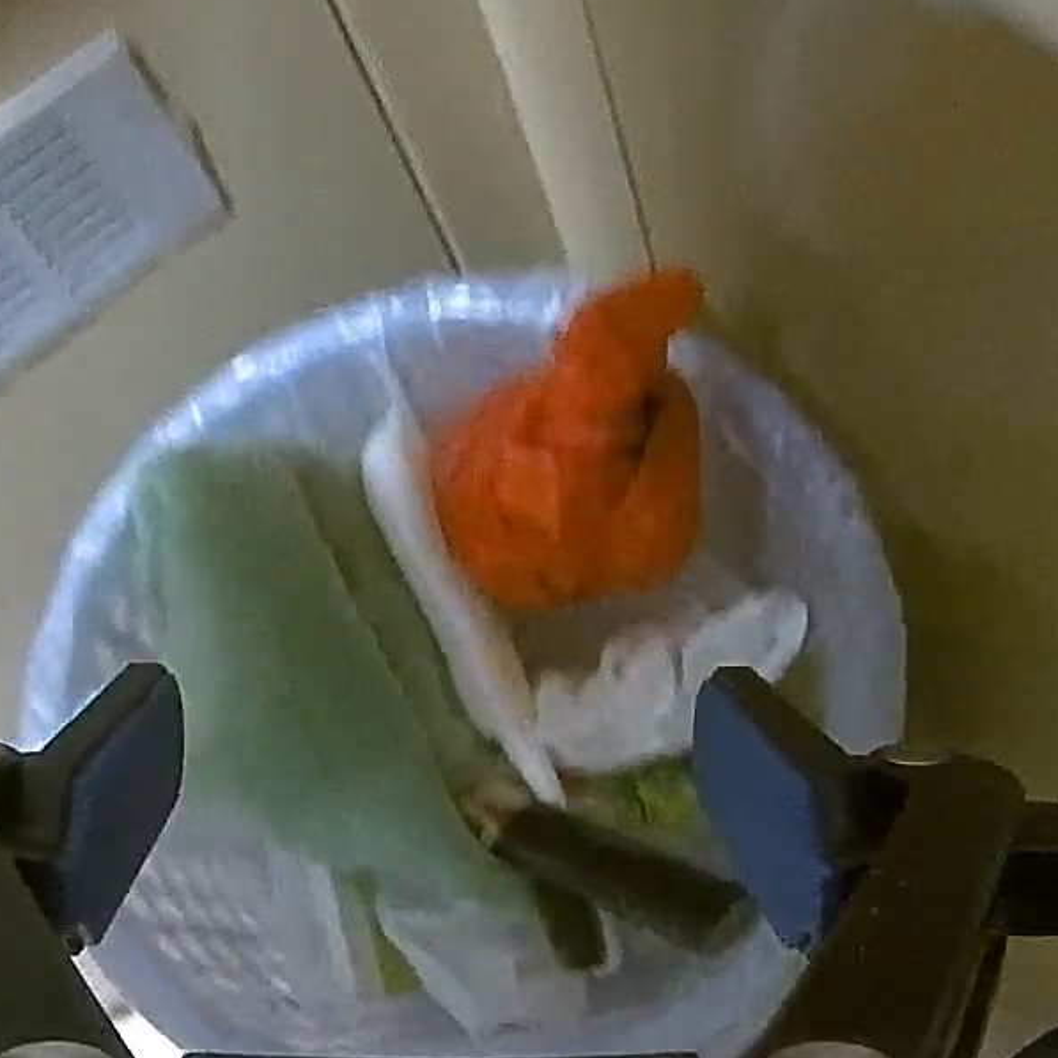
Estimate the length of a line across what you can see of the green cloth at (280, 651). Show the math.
True size: about 12.7 cm
Edges: (197, 448), (374, 880)
Size in the image = sqrt((374 - 197)^2 + (880 - 448)^2) = 467 px
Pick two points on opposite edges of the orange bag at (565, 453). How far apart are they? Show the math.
True size: about 7.3 cm
Edges: (563, 604), (567, 322)
Size in the image = sqrt((567 - 563)^2 + (604 - 322)^2) = 282 px
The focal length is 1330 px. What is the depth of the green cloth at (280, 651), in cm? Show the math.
Depth = focal length * true size / size in the image = 1330 * 12.7 / 467 = 36.2 cm
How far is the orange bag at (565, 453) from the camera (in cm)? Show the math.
Depth = focal length * true size / size in the image = 1330 * 7.3 / 282 = 34.4 cm
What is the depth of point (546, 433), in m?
0.320
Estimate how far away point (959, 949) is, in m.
0.067
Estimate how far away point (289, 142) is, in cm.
41.8
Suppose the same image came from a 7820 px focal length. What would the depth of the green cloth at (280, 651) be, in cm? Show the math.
Depth = focal length * true size / size in the image = 7820 * 12.7 / 467 = 212.7 cm
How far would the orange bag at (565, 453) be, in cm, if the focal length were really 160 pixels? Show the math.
Depth = focal length * true size / size in the image = 160 * 7.3 / 282 = 4.1 cm
